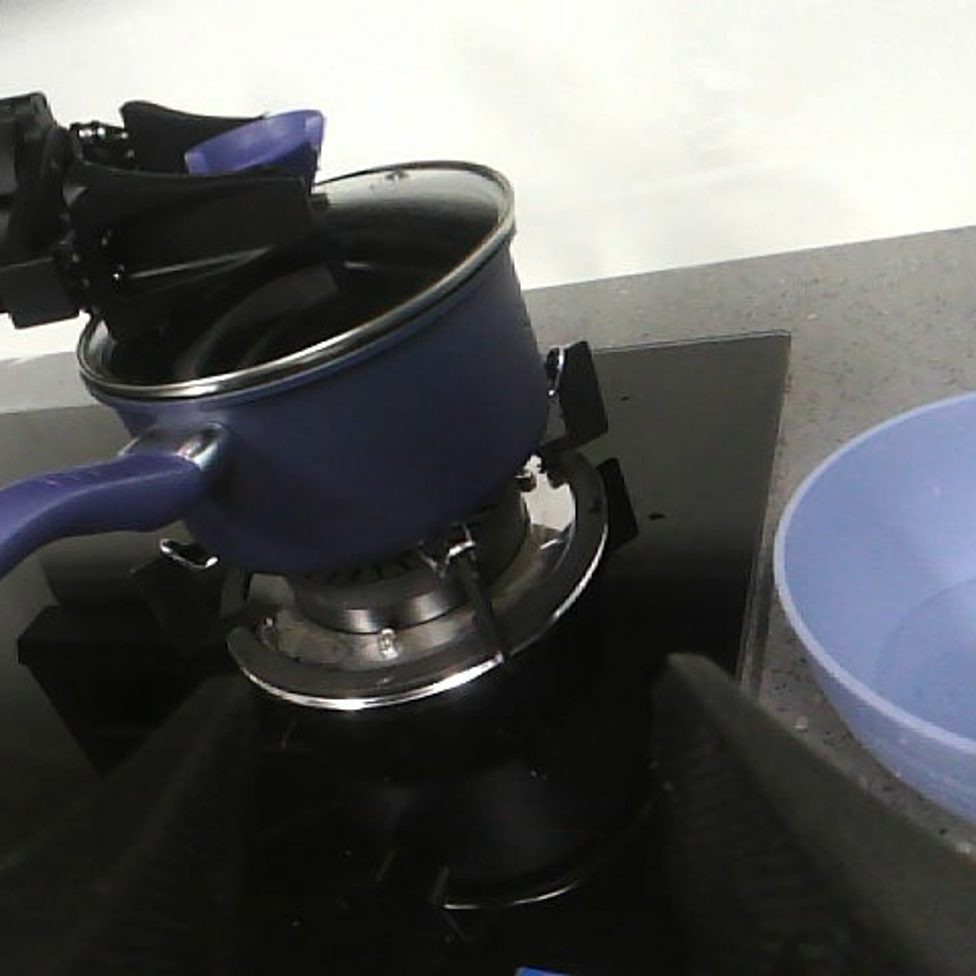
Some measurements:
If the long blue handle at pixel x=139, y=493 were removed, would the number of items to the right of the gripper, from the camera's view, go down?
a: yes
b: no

b

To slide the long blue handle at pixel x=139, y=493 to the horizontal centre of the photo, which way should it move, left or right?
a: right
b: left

a

